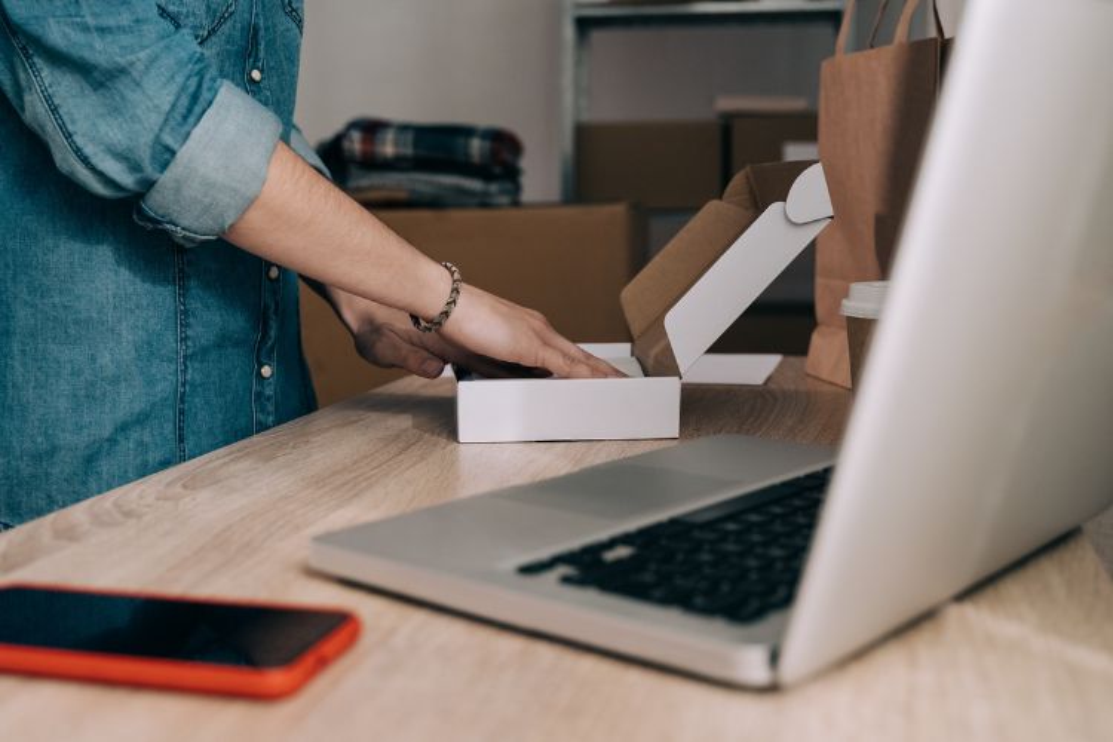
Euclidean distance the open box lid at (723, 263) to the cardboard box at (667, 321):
0.07 metres
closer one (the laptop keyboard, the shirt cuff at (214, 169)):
The laptop keyboard
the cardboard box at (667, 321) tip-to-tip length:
0.39 metres
